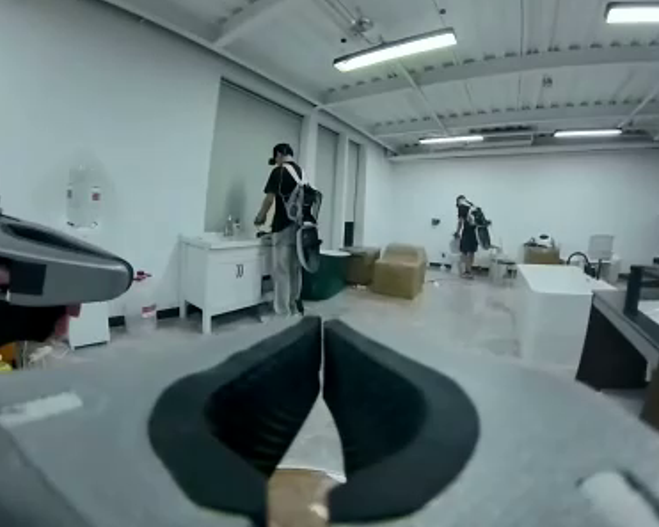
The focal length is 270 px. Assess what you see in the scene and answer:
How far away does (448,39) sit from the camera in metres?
1.619

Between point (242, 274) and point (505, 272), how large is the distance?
486.1cm

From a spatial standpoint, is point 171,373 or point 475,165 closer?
point 171,373

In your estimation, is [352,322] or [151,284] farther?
[352,322]

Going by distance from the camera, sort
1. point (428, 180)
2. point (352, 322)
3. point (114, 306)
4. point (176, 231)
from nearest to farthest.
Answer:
point (114, 306) → point (176, 231) → point (352, 322) → point (428, 180)

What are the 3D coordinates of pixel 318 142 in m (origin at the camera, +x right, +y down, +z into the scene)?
(-0.179, -2.088, 4.297)

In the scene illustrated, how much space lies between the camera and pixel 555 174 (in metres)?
4.128

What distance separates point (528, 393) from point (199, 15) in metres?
4.246

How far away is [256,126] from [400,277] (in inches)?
116.72

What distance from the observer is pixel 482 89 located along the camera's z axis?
3.042m

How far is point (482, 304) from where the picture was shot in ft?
11.964

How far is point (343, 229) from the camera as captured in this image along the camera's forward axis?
5.138 metres

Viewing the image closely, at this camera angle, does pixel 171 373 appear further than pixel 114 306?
No

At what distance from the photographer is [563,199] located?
13.593ft

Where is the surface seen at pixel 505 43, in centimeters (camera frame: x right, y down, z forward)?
(199.3, -220.5, 191.7)

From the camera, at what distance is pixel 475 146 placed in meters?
4.731

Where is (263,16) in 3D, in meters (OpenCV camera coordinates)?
(-0.570, -2.060, 1.580)

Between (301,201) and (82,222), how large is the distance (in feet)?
6.121

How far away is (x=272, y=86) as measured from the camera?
9.809 feet

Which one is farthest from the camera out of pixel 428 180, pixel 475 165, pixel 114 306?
pixel 428 180

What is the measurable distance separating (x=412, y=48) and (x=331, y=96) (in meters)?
1.970

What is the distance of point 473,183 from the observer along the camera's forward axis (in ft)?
16.517

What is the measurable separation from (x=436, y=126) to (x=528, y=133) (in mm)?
1853
